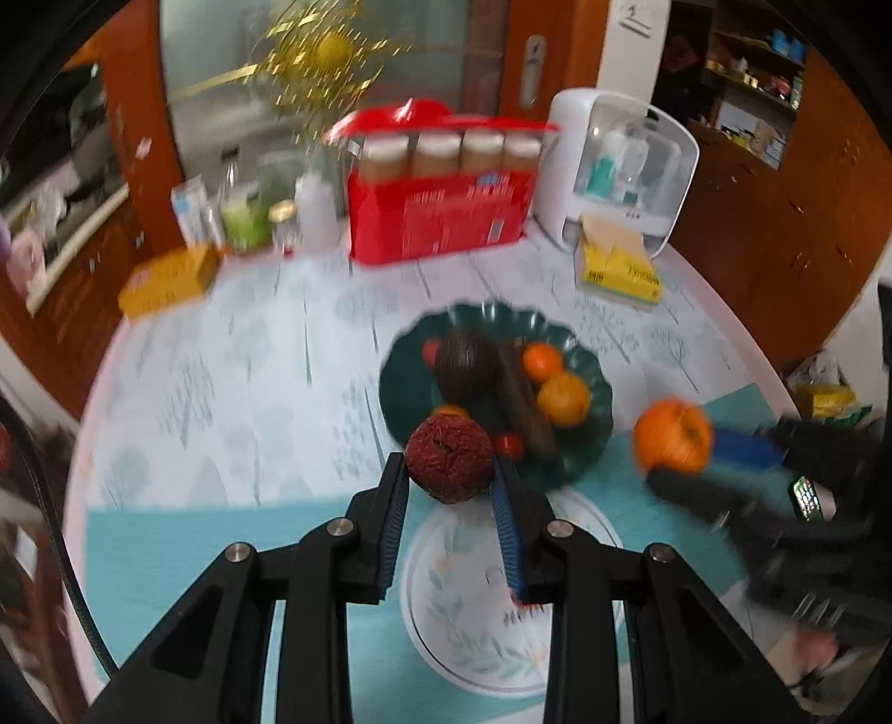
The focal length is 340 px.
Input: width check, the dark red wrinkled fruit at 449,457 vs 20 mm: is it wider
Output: Yes
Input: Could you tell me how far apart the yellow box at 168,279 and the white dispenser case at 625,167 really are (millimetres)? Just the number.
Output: 779
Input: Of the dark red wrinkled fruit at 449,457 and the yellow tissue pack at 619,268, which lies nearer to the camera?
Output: dark red wrinkled fruit
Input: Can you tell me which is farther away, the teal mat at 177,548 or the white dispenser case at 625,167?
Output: white dispenser case
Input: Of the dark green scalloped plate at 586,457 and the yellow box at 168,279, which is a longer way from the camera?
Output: yellow box
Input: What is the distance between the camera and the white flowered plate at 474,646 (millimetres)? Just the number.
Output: 209
